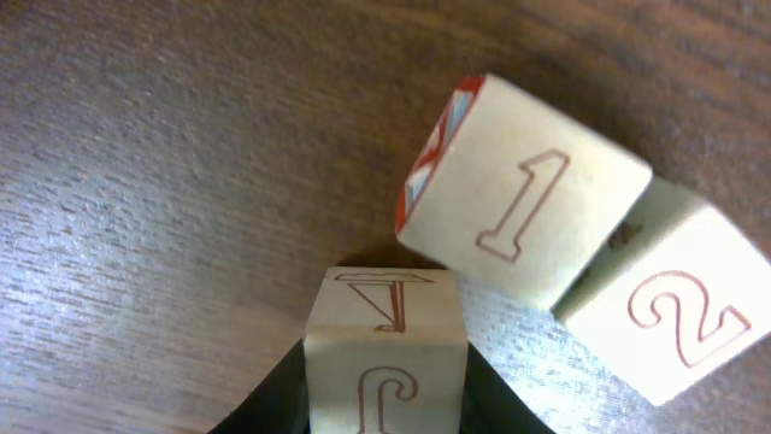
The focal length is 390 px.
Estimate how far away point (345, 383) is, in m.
0.07
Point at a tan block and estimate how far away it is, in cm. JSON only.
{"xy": [387, 341], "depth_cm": 7.2}
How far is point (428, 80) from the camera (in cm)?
8.6
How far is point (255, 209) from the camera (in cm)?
9.8
